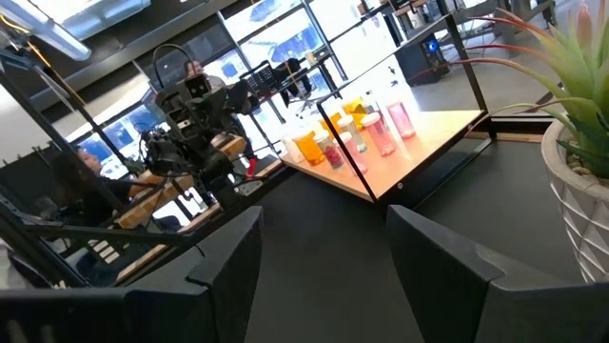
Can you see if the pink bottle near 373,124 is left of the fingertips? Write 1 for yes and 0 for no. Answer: 0
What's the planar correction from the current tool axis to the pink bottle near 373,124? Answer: 104 mm right, 53 mm down
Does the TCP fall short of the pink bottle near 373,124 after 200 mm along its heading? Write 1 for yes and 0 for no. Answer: 1
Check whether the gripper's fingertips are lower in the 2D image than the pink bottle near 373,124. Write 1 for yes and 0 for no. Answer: 1
